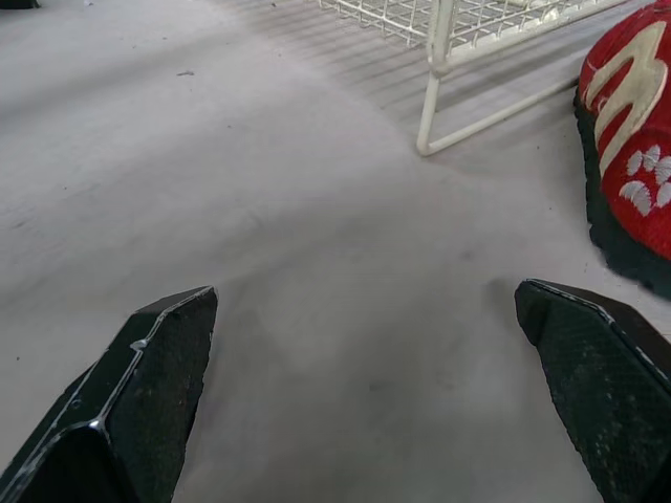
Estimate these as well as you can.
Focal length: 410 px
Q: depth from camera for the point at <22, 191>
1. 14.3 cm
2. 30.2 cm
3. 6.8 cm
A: 1.
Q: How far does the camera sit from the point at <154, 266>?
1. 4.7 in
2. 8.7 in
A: 1.
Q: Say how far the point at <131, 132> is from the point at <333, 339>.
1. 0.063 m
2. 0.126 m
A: 2.
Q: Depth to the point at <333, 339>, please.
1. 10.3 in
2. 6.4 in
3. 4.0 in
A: 3.
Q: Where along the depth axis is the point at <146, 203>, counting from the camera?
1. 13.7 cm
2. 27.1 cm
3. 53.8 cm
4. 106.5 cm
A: 1.
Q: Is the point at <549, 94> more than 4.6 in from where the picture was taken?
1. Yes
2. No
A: 1.
